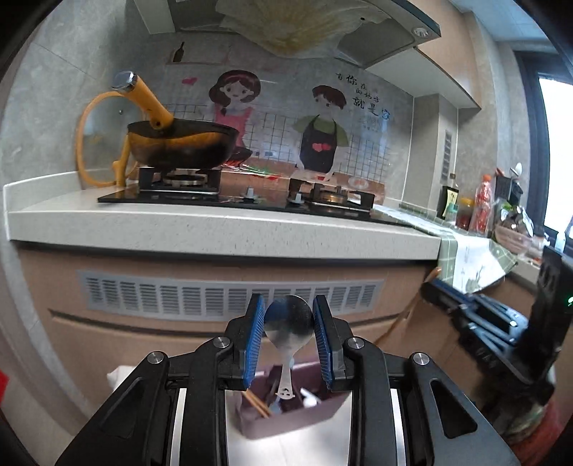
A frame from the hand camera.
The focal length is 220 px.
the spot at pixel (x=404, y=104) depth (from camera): 35.3 in
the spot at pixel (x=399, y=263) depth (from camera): 17.1 in
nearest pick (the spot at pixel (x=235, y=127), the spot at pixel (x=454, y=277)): the spot at pixel (x=454, y=277)
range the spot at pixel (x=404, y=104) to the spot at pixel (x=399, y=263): 39.2 in
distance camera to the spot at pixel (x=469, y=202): 29.6 in
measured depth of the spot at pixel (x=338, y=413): 12.8 in
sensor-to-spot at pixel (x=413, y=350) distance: 23.4 in
